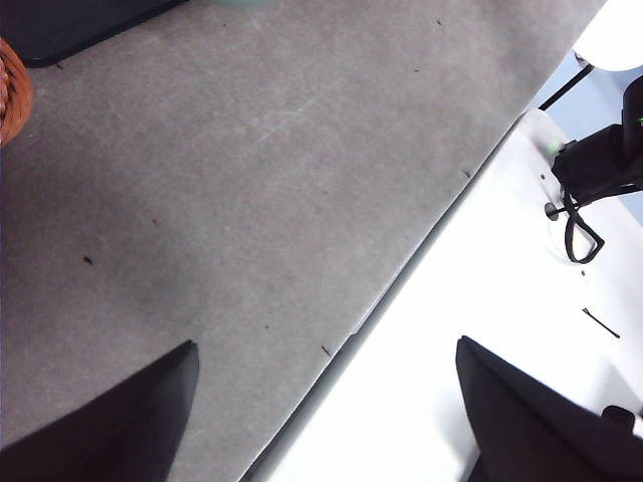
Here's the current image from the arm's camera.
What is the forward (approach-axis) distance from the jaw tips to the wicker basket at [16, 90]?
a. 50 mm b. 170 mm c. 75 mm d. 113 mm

d.

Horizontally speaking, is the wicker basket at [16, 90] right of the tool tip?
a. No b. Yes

a.

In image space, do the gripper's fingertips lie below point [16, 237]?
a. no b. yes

b.

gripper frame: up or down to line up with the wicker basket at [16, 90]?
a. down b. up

b.

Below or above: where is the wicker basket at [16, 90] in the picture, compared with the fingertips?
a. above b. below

a.

